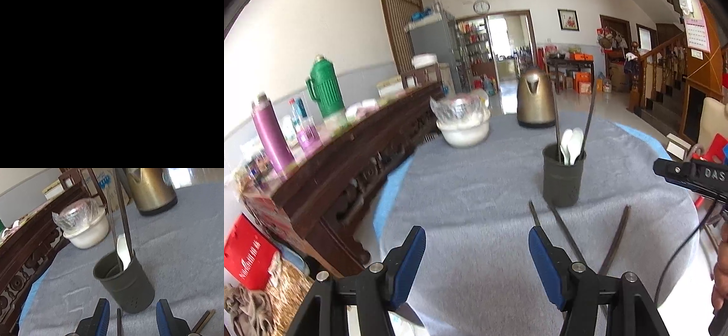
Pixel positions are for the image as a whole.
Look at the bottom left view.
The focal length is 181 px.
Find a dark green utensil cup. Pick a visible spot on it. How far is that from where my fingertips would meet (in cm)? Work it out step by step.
Where the fingertips would meet: pixel (132, 306), depth: about 12.9 cm
Dark green utensil cup: pixel (126, 282), depth: about 28.7 cm
Ahead = object depth - fingertip depth = 28.7 - 12.9 = 15.8 cm
Right of the fingertips: about -0.7 cm
Down from the fingertips: about 0.6 cm
Distance = sqrt(ahead^2 + right^2 + down^2) = sqrt(15.8^2 + (-0.7)^2 + 0.6^2) = 15.8 cm
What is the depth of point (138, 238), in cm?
54.4
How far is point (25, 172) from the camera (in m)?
1.759
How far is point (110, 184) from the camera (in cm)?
233.5
